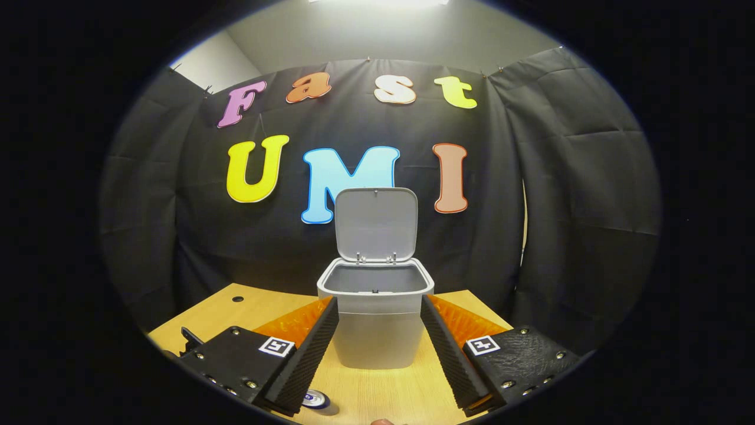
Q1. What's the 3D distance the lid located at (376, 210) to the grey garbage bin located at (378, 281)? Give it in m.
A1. 0.204 m

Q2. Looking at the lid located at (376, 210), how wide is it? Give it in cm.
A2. Just about 19.1 cm.

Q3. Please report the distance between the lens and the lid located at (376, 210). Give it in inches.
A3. The camera is 16.7 in from the lid located at (376, 210).

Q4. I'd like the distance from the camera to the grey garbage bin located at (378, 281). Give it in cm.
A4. That's 45.2 cm.

